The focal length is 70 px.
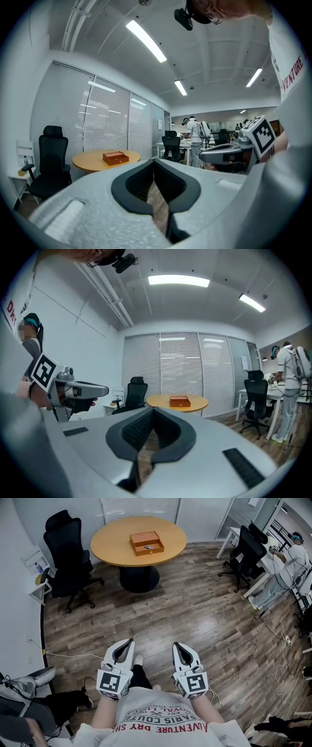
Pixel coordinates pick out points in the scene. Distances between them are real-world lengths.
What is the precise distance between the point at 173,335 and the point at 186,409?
1857mm

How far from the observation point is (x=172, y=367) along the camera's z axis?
5.991 feet

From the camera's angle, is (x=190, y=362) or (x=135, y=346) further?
(x=135, y=346)

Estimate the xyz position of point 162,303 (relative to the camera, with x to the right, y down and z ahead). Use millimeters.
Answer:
(214, -2307, 1936)

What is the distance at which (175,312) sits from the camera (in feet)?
6.403

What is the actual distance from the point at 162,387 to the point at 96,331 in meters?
2.105

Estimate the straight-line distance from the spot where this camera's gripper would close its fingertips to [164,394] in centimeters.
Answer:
152.2

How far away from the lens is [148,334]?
1.989 m

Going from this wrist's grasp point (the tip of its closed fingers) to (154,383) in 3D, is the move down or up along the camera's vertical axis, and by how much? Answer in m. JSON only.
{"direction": "down", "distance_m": 0.247}

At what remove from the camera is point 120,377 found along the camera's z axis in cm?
194.6

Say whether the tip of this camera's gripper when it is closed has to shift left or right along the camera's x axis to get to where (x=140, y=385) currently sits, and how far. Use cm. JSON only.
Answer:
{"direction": "left", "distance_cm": 35.4}

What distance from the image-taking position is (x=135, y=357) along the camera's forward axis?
1983 millimetres

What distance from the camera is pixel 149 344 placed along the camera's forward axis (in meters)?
1.966

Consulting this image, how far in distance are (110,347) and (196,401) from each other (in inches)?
93.14

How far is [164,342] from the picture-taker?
1.919m

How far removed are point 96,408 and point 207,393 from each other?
8.807 feet

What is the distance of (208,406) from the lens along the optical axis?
5.223 feet

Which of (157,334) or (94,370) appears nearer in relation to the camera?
(94,370)

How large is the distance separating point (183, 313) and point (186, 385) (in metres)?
2.252

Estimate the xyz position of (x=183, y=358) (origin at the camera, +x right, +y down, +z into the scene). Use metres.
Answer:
(0.716, -0.349, 1.810)

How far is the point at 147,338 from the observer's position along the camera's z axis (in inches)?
78.49

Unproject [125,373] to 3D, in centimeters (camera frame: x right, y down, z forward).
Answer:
(-82.9, 3.0, 197.2)

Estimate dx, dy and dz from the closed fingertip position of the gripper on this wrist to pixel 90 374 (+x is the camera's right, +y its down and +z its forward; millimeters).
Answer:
(-1344, -11, 1125)

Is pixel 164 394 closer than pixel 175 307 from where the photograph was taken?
Yes

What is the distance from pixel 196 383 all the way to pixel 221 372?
2.690 feet
